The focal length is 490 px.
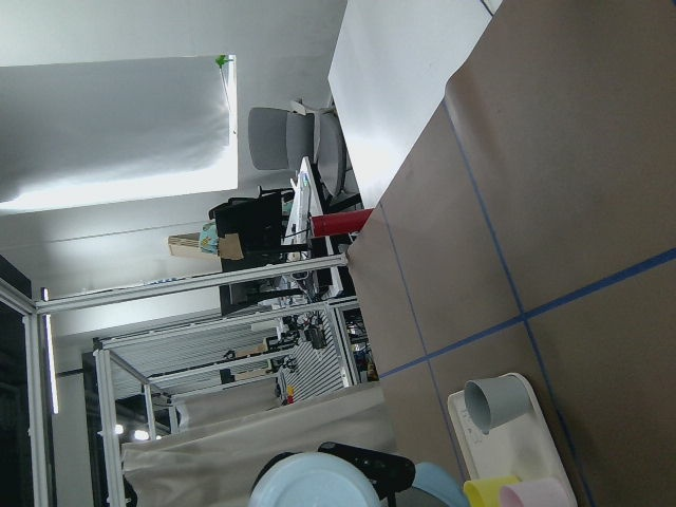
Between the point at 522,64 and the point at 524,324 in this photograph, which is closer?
the point at 522,64

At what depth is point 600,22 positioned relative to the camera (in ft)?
1.72

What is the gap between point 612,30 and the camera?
0.51 meters

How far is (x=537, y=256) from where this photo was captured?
0.69 meters

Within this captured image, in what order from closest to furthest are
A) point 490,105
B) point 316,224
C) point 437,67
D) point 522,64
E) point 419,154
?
point 522,64 → point 490,105 → point 419,154 → point 437,67 → point 316,224

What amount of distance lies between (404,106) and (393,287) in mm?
462

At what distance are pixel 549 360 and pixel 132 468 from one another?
1619 millimetres

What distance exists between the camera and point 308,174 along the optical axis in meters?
2.42

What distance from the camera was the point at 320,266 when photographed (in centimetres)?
155.2

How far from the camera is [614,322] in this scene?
0.57m

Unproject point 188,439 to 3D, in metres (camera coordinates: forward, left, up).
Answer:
(1.853, 0.572, -0.714)

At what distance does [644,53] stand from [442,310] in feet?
2.01

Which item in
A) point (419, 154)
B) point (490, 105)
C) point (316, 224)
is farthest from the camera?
point (316, 224)

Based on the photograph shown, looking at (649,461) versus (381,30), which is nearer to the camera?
(649,461)

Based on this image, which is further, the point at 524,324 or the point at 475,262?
the point at 475,262

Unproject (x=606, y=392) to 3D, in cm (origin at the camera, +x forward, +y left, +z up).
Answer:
(60.3, -33.1, -17.4)

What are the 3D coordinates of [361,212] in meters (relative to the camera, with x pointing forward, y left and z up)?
(1.481, -0.068, 0.119)

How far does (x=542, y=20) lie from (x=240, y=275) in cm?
109.2

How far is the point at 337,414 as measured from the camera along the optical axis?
1950mm

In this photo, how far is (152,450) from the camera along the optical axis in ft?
5.94

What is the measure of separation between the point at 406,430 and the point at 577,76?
40.11 inches

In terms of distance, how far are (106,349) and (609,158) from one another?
6.367 feet

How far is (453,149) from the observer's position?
85.3 cm
